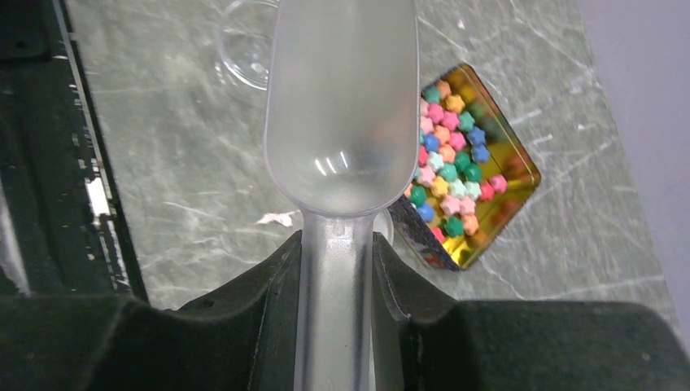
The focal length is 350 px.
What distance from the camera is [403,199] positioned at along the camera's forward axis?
339 mm

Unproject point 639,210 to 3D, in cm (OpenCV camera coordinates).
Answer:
(47.3, 2.7, 57.4)

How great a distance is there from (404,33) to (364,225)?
7.4 cm

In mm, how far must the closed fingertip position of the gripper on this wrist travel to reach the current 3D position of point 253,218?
203

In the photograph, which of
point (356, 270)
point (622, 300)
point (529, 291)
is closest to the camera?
point (356, 270)

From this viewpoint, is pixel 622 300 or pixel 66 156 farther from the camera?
pixel 622 300

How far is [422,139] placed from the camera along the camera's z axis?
0.400 meters

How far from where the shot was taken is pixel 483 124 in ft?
1.430

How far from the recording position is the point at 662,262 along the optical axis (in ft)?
1.878

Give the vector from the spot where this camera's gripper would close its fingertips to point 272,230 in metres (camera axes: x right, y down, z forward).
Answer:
(-0.070, 0.016, 0.189)

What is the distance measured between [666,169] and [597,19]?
262mm

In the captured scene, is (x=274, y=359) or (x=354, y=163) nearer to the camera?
(x=274, y=359)

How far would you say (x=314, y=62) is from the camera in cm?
12.9

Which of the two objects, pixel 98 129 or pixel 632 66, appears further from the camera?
pixel 632 66

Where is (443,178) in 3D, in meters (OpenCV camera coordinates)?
(0.106, -0.017, 0.410)

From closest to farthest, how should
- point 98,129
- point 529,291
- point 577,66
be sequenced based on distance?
point 98,129 → point 529,291 → point 577,66

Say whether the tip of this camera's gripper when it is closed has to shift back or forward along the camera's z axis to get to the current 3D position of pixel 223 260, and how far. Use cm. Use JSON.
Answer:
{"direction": "forward", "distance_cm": 16.9}

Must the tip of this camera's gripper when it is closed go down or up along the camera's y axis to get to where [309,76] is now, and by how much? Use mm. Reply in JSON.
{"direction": "up", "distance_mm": 61}

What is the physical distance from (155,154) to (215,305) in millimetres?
283

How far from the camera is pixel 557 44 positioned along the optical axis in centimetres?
55.2

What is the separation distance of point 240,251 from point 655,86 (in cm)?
63.3

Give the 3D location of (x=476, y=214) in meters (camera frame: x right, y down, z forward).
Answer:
(0.151, 0.025, 0.425)

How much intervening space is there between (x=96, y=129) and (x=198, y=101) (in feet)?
0.282

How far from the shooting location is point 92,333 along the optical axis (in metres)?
0.031

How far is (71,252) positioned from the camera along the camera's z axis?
0.274 meters

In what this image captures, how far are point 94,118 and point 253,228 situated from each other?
0.528ft

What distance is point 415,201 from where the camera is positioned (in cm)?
38.7
